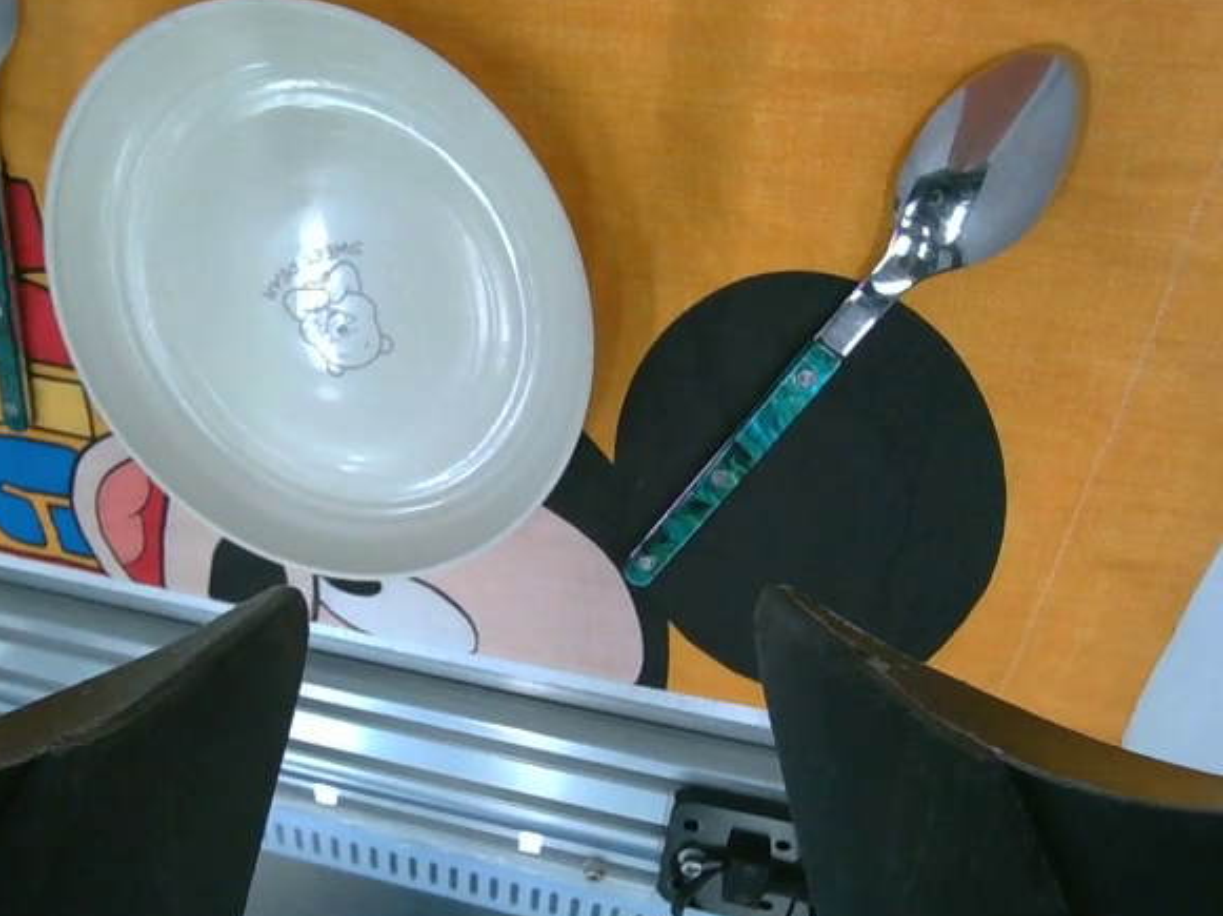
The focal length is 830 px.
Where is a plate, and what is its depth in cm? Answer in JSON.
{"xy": [318, 281], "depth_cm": 29.2}
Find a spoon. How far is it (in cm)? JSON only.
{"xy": [986, 161], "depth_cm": 23.1}
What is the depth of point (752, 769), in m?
0.360
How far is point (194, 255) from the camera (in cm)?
29.7
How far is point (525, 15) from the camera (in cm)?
24.2
